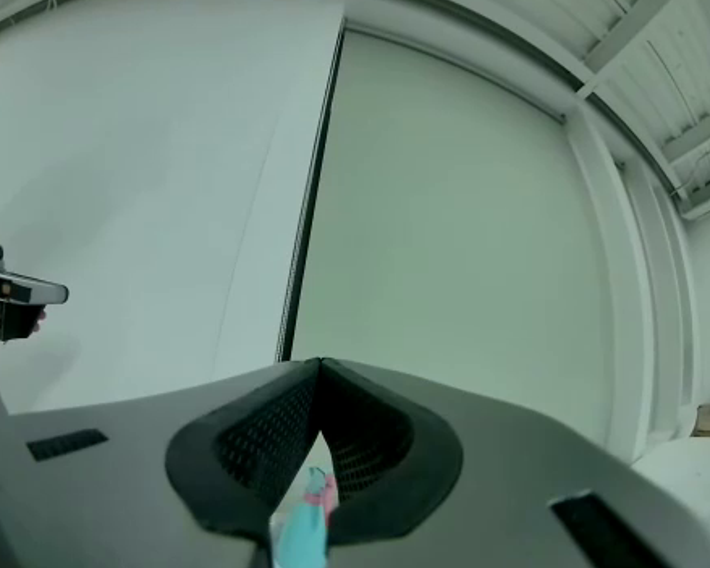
closer to camera (the surface at column 388, row 264 vs the surface at column 264, row 275): surface at column 264, row 275
the surface at column 544, row 335 distance from viewpoint (centimeters): 81.6
the surface at column 364, row 308 observed depth (centimeters): 63.3
